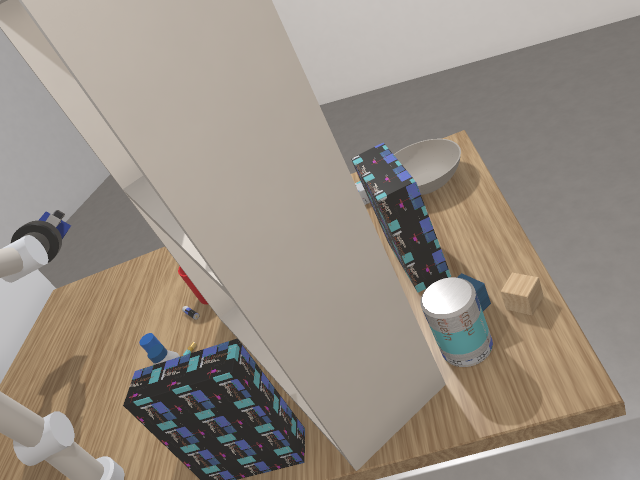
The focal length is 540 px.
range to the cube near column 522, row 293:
75.9 centimetres
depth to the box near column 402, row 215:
81.5 centimetres
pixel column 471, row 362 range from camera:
74.1 centimetres
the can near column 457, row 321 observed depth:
69.4 centimetres
